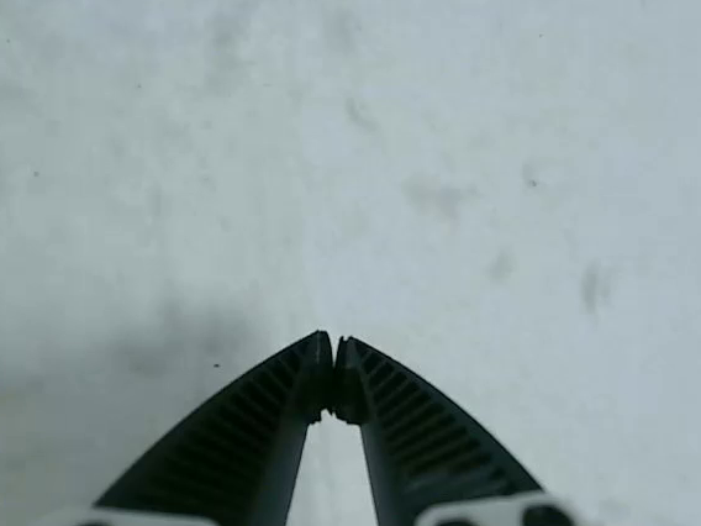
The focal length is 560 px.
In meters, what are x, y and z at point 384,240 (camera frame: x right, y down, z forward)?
(0.009, -0.006, 0.146)

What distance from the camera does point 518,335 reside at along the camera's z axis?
0.504 ft

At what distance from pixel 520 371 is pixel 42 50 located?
0.462 ft

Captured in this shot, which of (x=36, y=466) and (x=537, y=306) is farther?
(x=537, y=306)

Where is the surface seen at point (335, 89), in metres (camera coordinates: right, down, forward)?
(-0.004, -0.046, 0.148)

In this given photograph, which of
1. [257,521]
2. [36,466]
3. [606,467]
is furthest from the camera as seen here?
[606,467]

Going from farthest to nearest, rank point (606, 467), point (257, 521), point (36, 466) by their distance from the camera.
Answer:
point (606, 467) → point (36, 466) → point (257, 521)

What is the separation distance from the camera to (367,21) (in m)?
0.15

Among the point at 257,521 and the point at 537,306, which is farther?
the point at 537,306

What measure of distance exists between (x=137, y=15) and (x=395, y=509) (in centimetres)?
12.3

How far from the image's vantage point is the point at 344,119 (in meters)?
0.15

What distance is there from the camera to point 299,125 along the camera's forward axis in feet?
0.47

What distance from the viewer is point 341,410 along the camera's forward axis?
11.7cm

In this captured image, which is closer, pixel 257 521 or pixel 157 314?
pixel 257 521

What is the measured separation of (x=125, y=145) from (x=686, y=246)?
0.17m

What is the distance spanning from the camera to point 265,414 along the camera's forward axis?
0.10 metres

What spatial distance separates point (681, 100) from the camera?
0.19 m

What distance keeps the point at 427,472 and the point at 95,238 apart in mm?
87

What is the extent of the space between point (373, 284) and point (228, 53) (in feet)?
0.22

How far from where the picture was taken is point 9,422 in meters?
0.11

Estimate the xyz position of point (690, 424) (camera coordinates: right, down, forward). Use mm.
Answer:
(101, 48, 167)

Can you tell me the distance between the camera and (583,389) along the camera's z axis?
157 millimetres

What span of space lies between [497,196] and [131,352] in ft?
0.34
